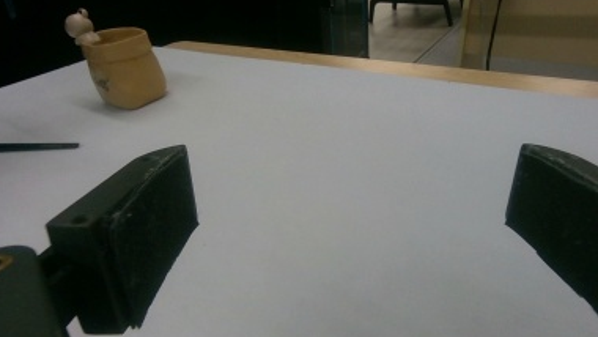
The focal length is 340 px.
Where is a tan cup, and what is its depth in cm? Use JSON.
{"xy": [125, 66], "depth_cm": 37.7}
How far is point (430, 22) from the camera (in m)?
3.264
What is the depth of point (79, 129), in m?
0.374
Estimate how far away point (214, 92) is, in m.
0.429
